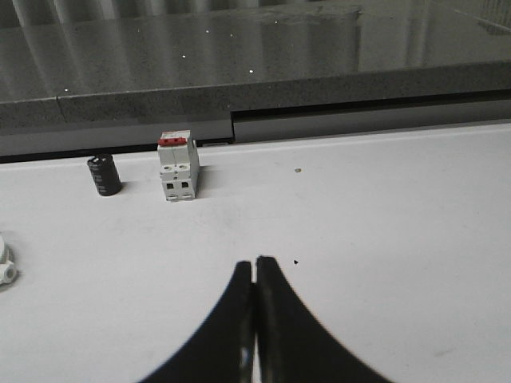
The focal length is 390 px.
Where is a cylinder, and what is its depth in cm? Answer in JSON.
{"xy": [101, 167], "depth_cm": 47.8}
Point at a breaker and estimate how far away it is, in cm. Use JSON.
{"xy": [178, 155], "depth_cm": 46.2}
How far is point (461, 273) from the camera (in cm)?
35.4
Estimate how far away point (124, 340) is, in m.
0.32
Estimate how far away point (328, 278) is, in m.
0.36
